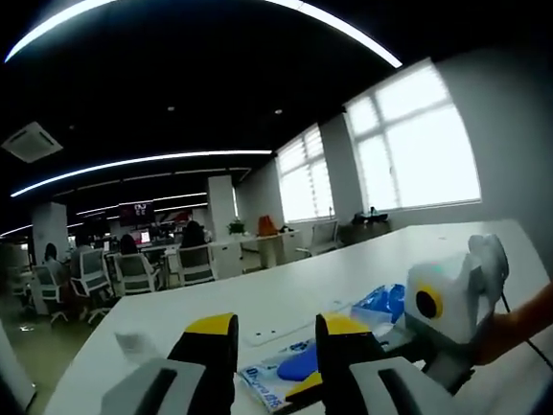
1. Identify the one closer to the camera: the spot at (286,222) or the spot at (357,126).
The spot at (357,126), by the look of it.
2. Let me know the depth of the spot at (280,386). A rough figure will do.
It's roughly 0.2 m from the lens.
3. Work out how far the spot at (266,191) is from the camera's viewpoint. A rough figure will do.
Depth: 5.4 m.
